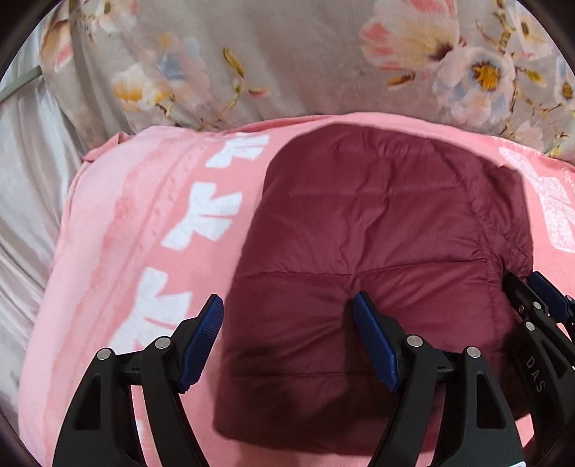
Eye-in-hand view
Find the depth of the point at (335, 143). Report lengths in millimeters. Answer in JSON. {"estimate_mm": 189}
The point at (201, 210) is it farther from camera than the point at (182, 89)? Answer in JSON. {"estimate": false}
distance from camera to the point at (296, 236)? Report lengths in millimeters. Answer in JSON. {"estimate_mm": 142}
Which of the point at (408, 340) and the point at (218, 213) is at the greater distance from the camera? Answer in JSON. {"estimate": "point at (218, 213)"}
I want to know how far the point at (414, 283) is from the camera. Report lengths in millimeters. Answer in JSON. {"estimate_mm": 108}
